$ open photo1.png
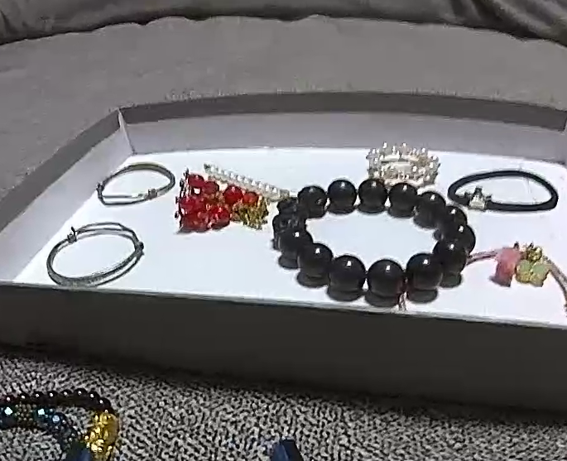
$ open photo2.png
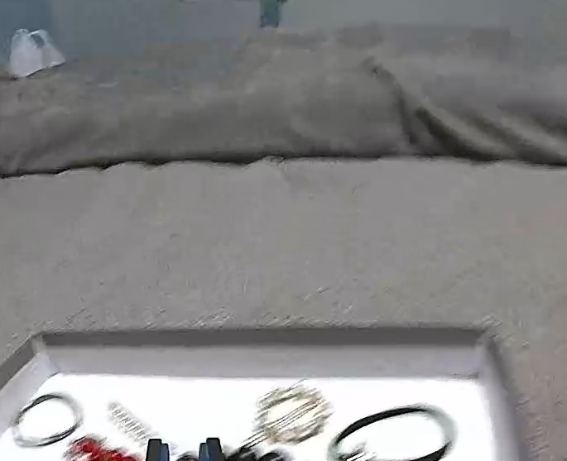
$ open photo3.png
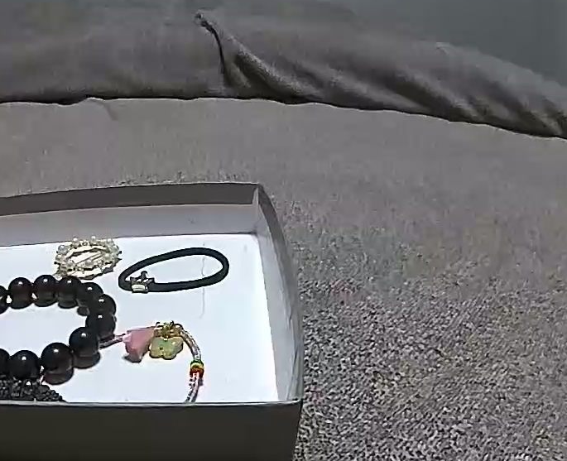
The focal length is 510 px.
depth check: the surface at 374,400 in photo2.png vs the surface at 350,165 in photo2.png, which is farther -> The surface at 350,165 in photo2.png, I'd say.
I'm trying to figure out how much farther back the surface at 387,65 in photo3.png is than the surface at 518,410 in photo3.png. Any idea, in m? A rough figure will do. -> Something like 0.52 meters.
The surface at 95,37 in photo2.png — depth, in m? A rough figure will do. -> 2.22 meters from the camera.
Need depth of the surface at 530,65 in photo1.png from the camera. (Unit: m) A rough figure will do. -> 0.49 meters.
